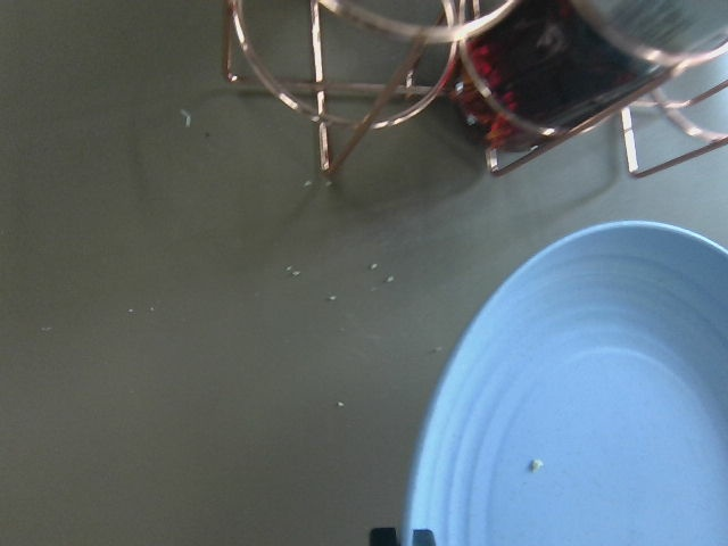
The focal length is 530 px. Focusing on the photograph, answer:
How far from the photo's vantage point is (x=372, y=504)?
241mm

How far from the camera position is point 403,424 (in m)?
0.250

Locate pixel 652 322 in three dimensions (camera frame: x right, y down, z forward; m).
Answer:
(0.119, 0.019, 0.219)

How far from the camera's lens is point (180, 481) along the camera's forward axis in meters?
0.221

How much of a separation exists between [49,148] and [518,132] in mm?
207

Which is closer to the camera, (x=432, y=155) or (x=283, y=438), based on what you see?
(x=283, y=438)

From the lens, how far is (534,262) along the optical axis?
0.615ft

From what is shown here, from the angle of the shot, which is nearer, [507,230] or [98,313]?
[98,313]

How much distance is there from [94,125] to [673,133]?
31.7cm

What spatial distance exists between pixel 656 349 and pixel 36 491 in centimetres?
25.7

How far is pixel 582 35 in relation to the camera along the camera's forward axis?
0.179 meters

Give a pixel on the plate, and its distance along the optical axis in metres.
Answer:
[592, 398], 0.209 metres

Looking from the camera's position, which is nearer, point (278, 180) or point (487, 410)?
point (487, 410)

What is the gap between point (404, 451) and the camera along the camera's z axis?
0.248 metres

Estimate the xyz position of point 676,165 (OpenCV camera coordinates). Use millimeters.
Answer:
(187, -66, 317)

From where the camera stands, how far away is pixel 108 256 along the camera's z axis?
0.731ft

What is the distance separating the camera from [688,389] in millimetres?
224

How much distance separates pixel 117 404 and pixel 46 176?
0.099 m
